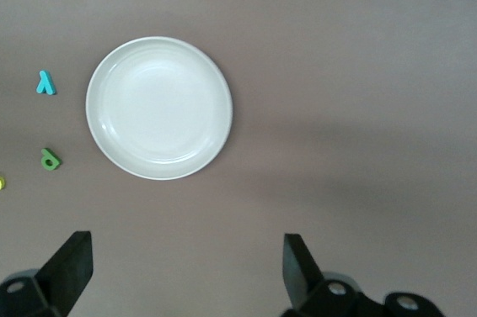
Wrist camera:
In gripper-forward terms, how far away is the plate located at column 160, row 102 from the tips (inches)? 12.0
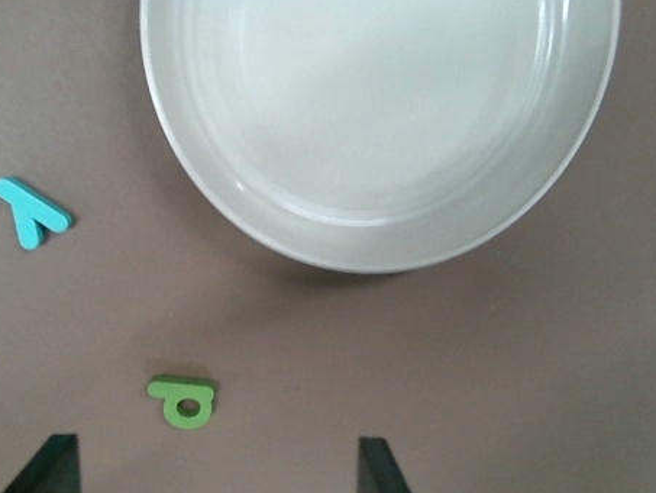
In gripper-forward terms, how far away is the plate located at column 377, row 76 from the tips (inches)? 4.0
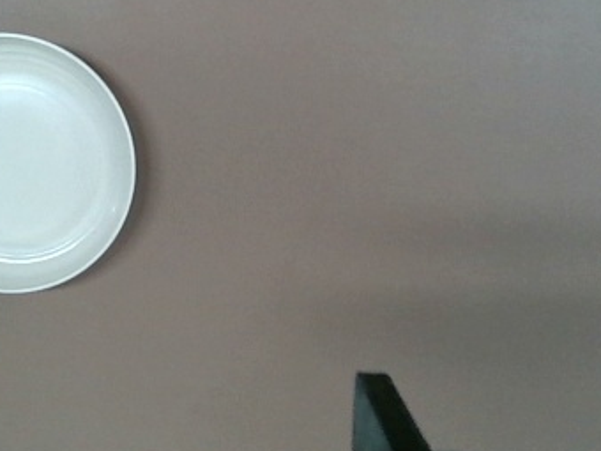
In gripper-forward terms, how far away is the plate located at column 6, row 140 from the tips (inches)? 14.7
